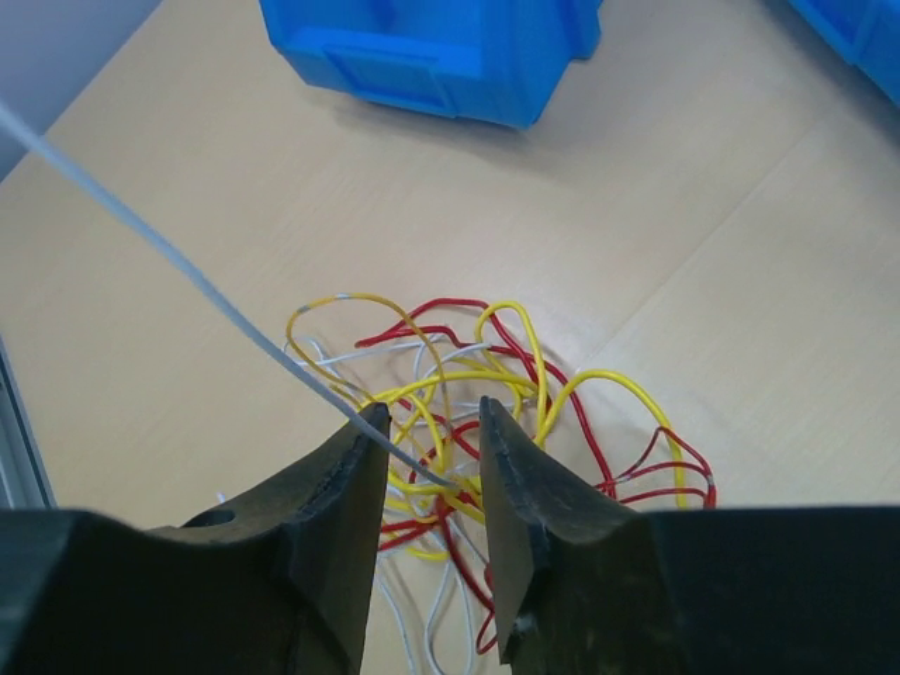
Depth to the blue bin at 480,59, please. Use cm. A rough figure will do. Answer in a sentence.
The blue bin at 480,59 sits about 23 cm away.
